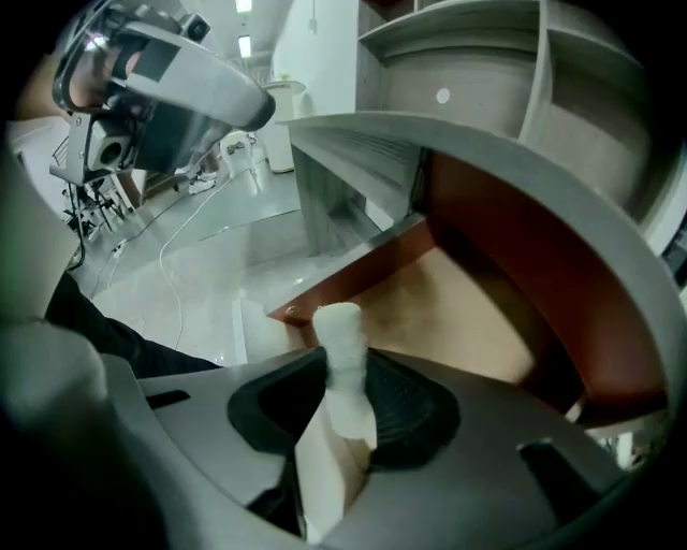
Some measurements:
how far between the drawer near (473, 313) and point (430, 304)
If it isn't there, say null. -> approximately 41 millimetres
